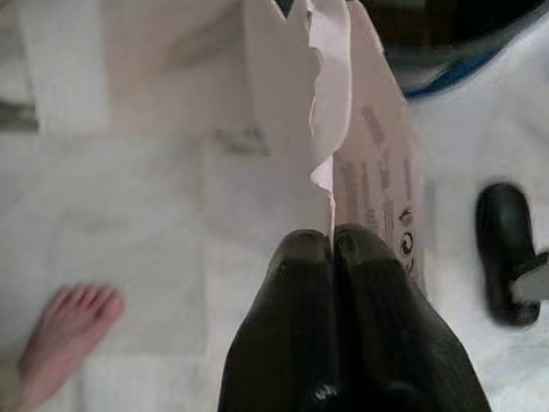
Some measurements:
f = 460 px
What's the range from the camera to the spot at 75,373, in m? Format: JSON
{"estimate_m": 0.69}
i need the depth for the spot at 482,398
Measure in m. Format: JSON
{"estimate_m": 0.06}
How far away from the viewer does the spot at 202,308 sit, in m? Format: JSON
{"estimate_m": 0.66}
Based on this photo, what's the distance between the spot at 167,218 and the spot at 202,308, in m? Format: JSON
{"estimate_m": 0.14}
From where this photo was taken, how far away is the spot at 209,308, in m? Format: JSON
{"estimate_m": 0.66}
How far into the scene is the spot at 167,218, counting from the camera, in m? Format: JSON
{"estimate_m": 0.66}
